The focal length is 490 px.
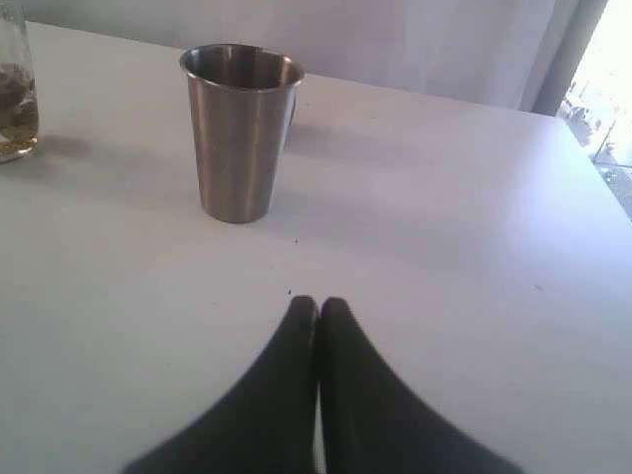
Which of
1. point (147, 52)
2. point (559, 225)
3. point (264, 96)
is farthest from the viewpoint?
point (147, 52)

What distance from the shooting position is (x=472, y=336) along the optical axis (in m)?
0.341

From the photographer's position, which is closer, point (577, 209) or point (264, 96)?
point (264, 96)

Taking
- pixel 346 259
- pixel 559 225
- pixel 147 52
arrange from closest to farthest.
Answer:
pixel 346 259, pixel 559 225, pixel 147 52

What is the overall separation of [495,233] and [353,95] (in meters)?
0.322

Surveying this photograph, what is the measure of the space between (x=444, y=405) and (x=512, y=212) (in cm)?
25.0

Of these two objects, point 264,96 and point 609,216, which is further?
point 609,216

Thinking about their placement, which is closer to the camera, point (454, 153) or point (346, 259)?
point (346, 259)

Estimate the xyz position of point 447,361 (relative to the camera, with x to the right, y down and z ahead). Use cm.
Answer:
(8.4, 8.0, 31.9)

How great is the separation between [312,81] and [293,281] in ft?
1.398

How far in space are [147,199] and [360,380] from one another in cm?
37.0

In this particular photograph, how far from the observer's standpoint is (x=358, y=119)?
610mm

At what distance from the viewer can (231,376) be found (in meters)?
0.289

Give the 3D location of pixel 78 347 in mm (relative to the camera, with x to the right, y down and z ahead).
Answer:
(-139, 64, 291)

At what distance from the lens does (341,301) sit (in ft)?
1.139

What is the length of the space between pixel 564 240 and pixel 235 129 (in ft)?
1.029

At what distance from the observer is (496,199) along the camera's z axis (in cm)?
49.4

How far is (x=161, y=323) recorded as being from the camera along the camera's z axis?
31.3 cm

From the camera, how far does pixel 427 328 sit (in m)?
0.341

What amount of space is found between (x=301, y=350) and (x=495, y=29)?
71.5 cm

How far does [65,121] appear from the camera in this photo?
50.2 cm

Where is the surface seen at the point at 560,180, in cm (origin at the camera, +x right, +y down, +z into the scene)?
(27.1, -6.3, 54.7)

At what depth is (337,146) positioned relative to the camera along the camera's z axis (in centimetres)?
54.3
